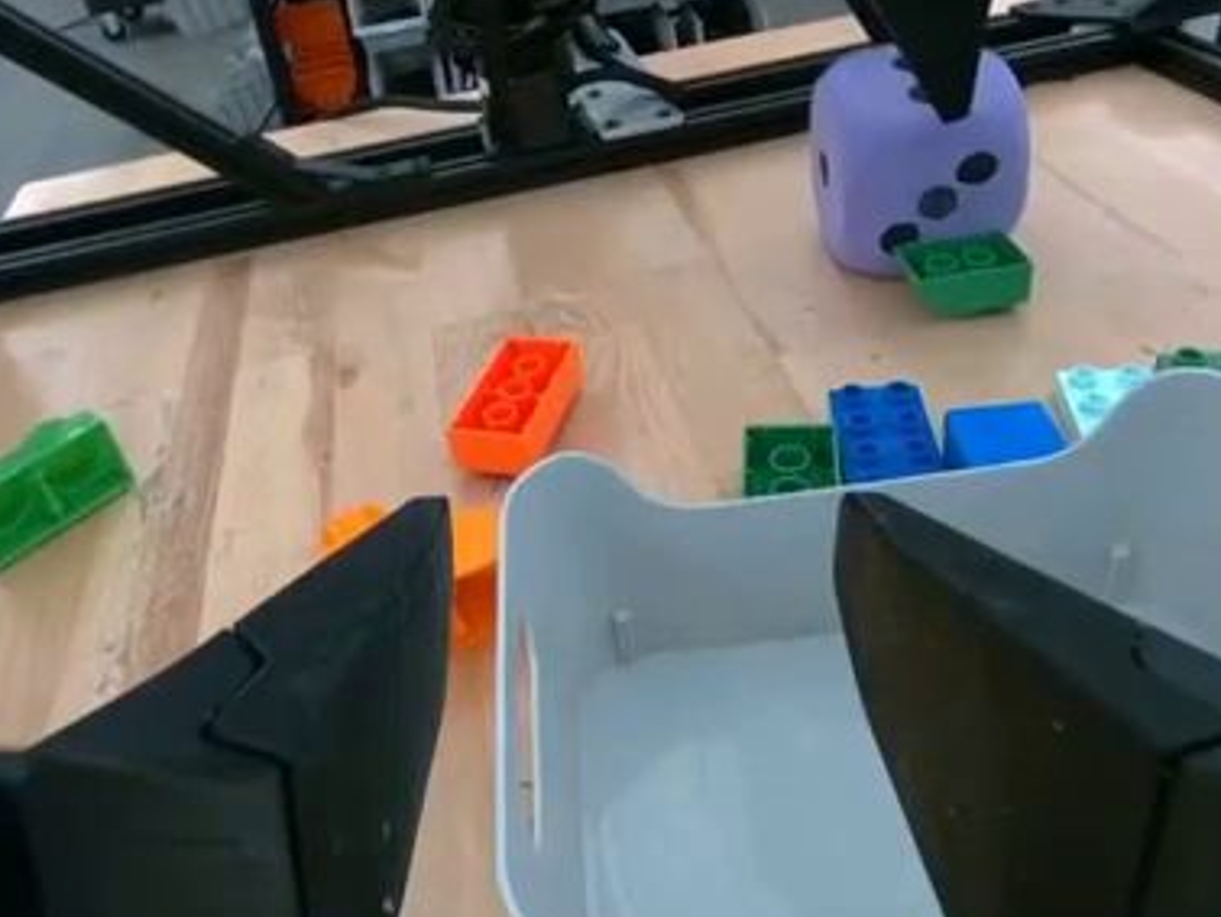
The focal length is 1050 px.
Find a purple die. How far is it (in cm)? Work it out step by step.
Location: (918, 176)
Edges: (814, 160), (1028, 160)
Size in the image = 1028 - 814 = 214 px
Actual size ≈ 8.9 cm
Distance from the camera = focal length · actual size / size in the image = 1050 · 8.9 / 214 = 43.7 cm
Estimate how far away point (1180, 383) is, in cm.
27.0
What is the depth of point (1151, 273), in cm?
44.8
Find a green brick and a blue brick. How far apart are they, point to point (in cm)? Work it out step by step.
Green brick: pixel (21, 497), depth ≈ 40.2 cm
Blue brick: pixel (876, 413), depth ≈ 35.6 cm
Difference in the image plane ≈ 31.6 cm
Depth difference = 40.2 - 35.6 = 4.6 cm
Straight-line distance = √(difference in the image plane² + depth difference²) = √(31.6² + 4.6²) = 31.9 cm
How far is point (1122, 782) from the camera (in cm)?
6.1
